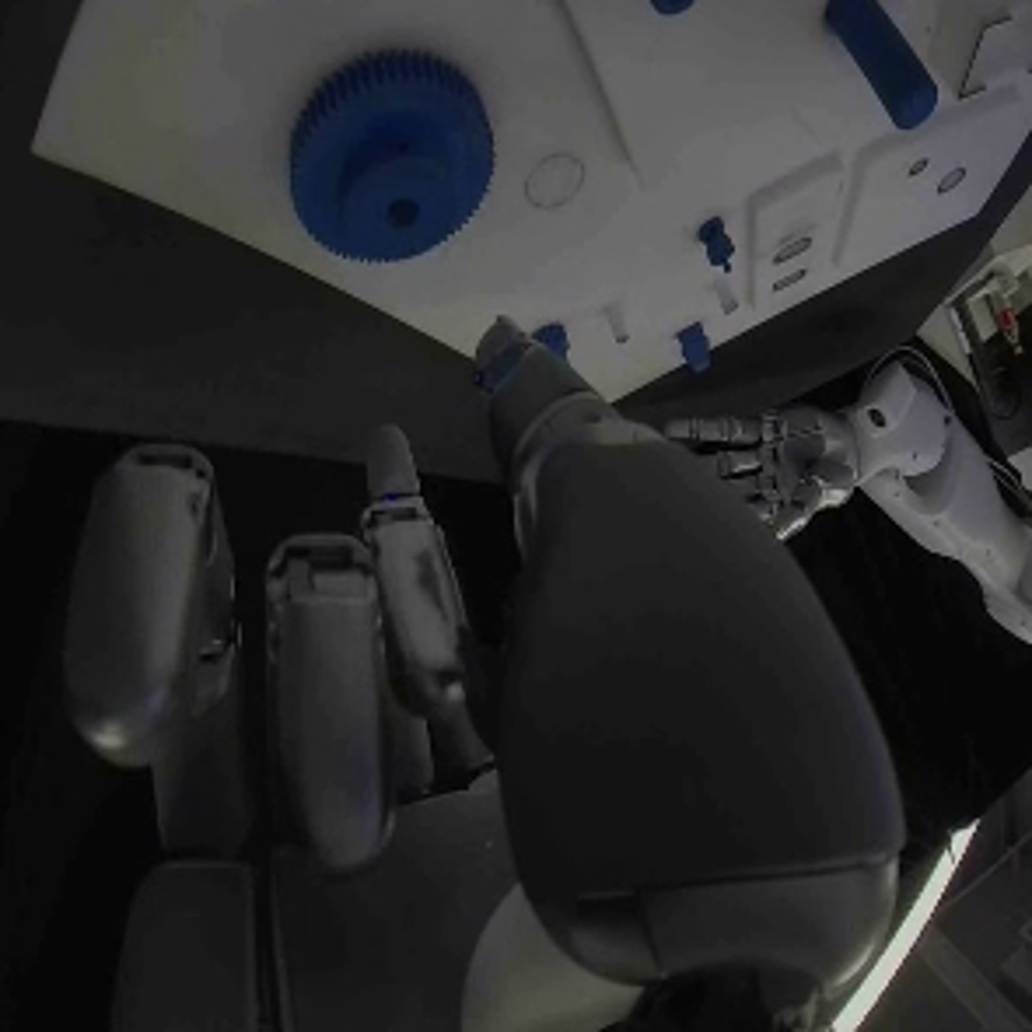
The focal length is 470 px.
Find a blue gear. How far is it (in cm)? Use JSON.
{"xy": [390, 159], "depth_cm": 10.9}
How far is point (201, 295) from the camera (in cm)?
14.8
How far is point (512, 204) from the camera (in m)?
0.16
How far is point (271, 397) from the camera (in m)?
0.23
